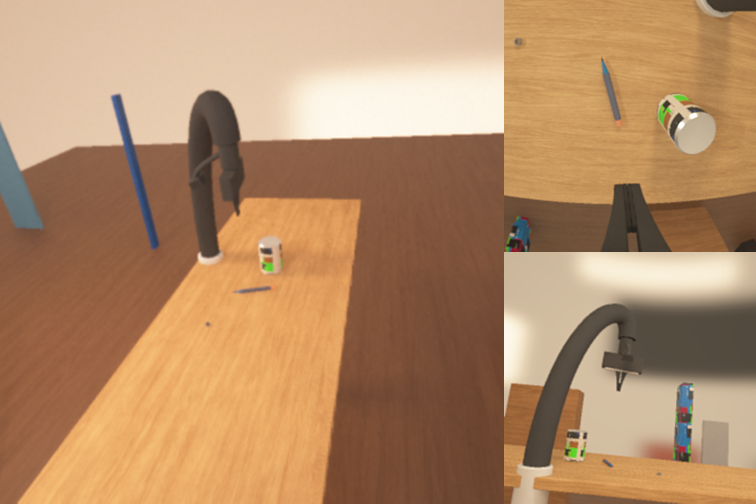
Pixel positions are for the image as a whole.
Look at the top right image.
(1) Camera distance of the can at pixel x=686, y=123? Reply in plain English.
Solution: Maybe 11.6 in.
(2) Camera distance of the marker at pixel x=611, y=94? Reply in plain English.
Solution: Maybe 14.2 in.
(3) Camera distance of point x=717, y=211? Reply in plain English.
Solution: Maybe 68.6 in.
(4) Camera distance of point x=646, y=163? Reply in plain English.
Solution: Maybe 17.8 in.
(5) Camera distance of point x=585, y=68? Reply in plain English.
Solution: Maybe 13.6 in.
